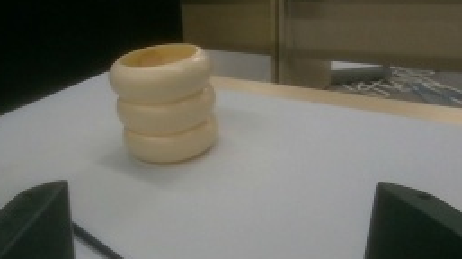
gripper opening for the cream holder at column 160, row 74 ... 4 in
